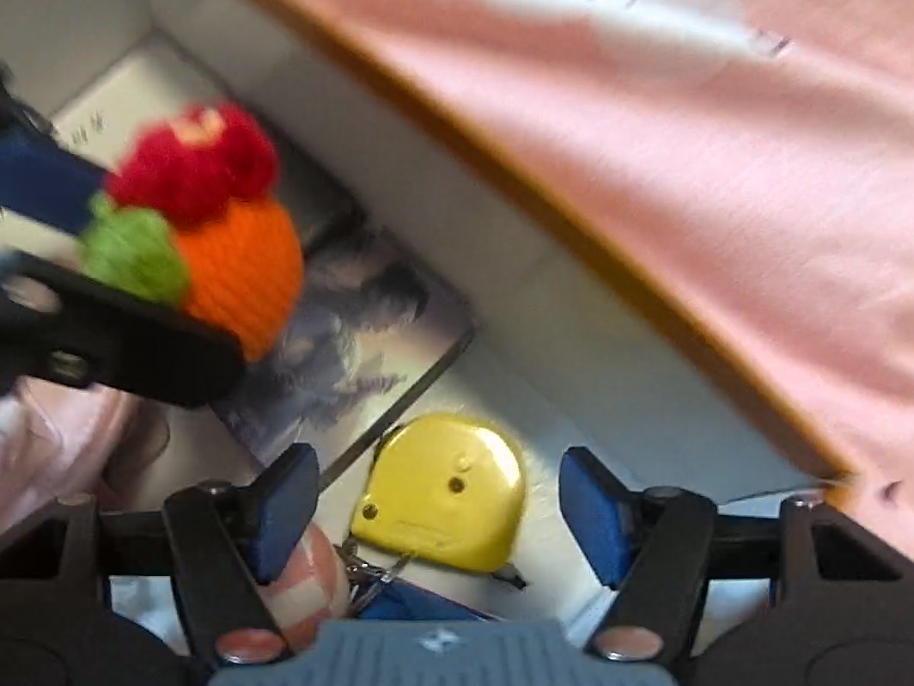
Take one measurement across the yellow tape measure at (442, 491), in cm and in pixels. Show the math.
Physical size ≈ 5.0 cm
Opposite edges: (426, 559), (462, 415)
Apparent size = √((462 - 426)² + (559 - 415)²) = 148 px
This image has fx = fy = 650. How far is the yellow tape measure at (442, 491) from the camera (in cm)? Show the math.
Distance = focal length × physical size / apparent size = 650 × 5.0 / 148 = 22.0 cm
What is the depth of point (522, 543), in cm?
21.0
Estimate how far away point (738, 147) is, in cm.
22.8
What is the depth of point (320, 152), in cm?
23.1
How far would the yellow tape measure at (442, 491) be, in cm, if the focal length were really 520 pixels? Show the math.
Distance = focal length × physical size / apparent size = 520 × 5.0 / 148 = 17.6 cm
